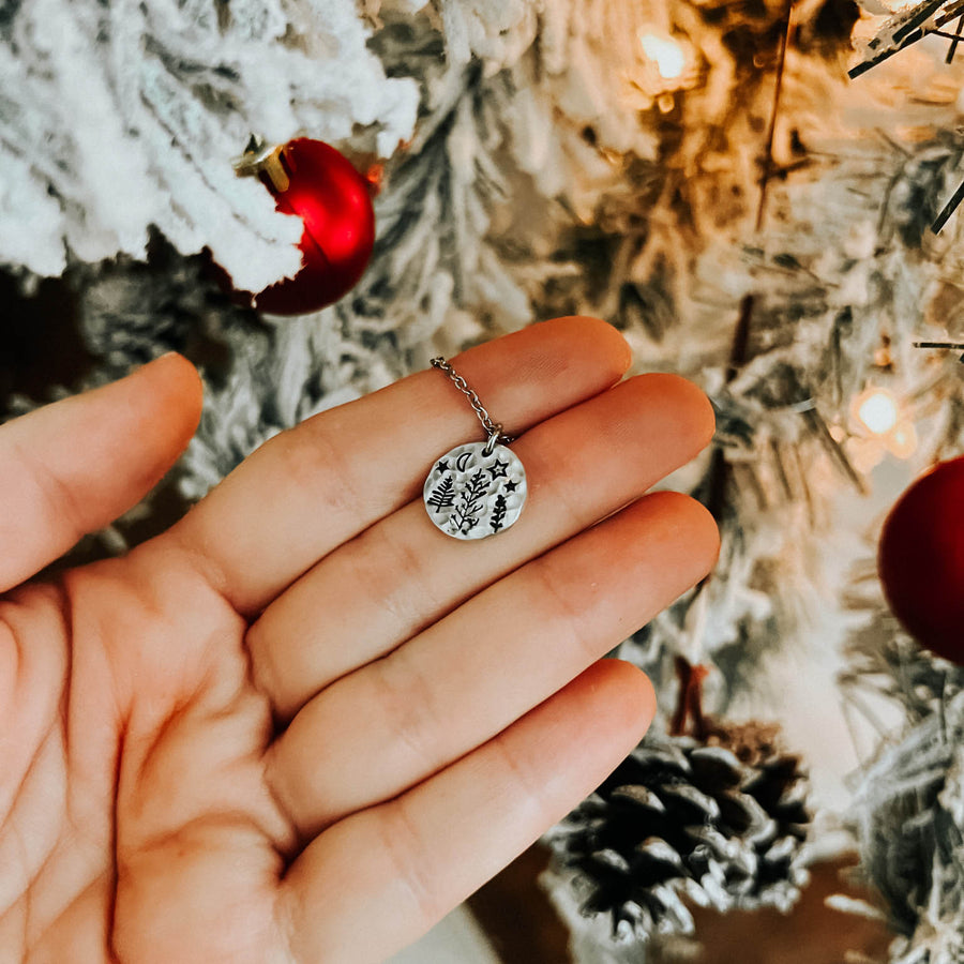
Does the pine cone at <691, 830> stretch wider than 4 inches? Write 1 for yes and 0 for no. 0
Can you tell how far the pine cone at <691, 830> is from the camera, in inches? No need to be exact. Roughly 11 inches.
